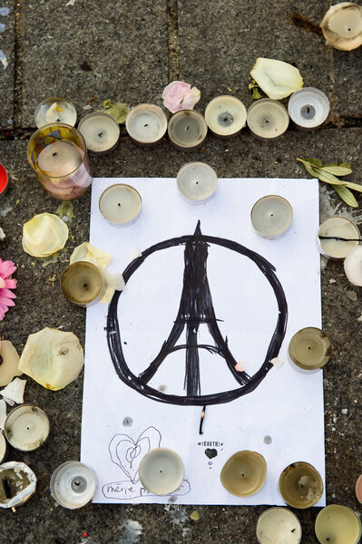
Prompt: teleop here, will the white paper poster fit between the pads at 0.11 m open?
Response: no

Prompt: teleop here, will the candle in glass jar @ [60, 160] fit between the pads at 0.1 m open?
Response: yes

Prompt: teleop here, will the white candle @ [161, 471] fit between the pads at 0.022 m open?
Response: no

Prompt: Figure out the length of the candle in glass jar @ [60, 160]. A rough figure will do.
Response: about 0.07 m

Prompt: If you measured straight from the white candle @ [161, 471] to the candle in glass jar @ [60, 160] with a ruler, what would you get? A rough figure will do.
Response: about 0.29 m

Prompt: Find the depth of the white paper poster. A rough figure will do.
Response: about 0.74 m

